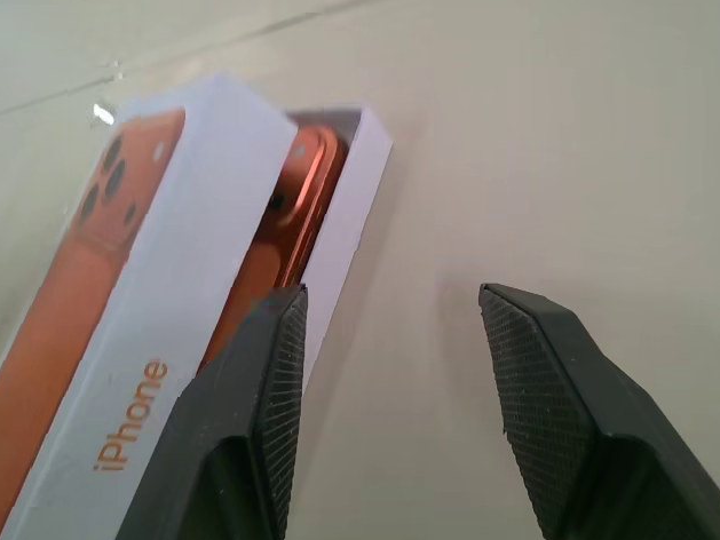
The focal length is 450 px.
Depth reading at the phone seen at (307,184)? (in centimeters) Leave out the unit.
14.8
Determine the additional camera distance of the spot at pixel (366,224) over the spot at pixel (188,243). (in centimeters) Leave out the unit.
4.1
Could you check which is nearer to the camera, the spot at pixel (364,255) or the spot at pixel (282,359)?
spot at pixel (282,359)
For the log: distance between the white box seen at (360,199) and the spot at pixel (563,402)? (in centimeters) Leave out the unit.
10.9
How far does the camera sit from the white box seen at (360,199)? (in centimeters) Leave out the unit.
15.9
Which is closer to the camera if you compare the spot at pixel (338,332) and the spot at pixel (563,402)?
spot at pixel (563,402)
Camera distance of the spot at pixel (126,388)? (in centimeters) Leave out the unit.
11.5
